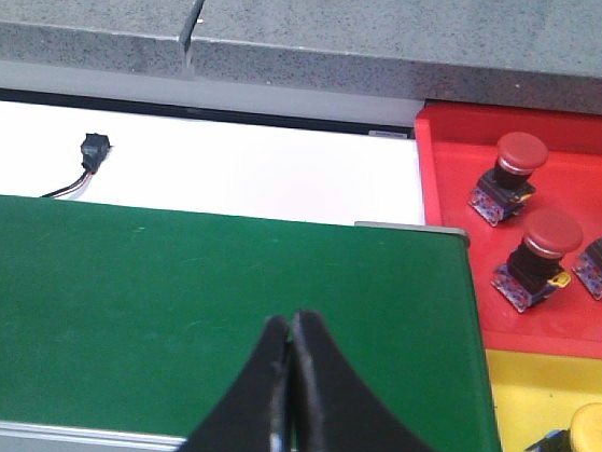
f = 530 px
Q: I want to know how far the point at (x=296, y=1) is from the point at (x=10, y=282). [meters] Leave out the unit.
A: 0.349
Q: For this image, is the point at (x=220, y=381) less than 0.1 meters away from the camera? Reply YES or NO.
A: NO
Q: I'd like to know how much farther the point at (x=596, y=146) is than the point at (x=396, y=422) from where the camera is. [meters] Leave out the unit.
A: 0.435
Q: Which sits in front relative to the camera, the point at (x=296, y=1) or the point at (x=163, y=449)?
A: point at (x=163, y=449)
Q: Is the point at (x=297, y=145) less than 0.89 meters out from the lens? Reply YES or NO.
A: YES
